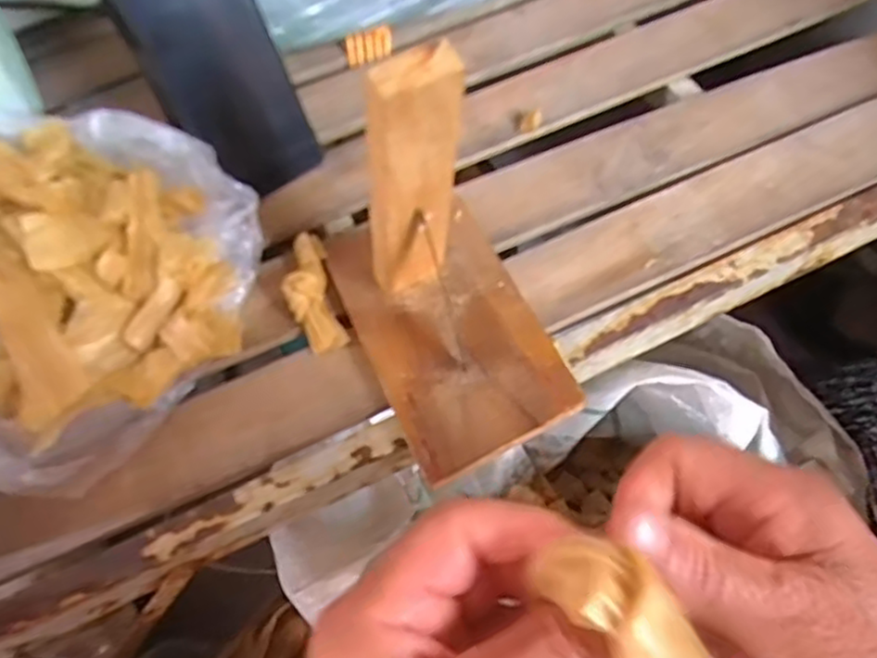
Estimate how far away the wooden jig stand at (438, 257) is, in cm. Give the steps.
Edges: (369, 68), (506, 449)
Physical size ≈ 20.4 cm
Size in pixels = √((506 - 369)² + (449 - 68)²) = 405 px
Focal length ≈ 700 px
Depth = focal length · physical size / size in pixels = 700 · 20.4 / 405 = 35.3 cm
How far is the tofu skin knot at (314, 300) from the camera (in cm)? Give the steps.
Edges: (298, 235), (330, 350)
Physical size ≈ 7.5 cm
Size in pixels = √((330 - 298)² + (350 - 235)²) = 119 px
Depth = focal length · physical size / size in pixels = 700 · 7.5 / 119 = 44.1 cm
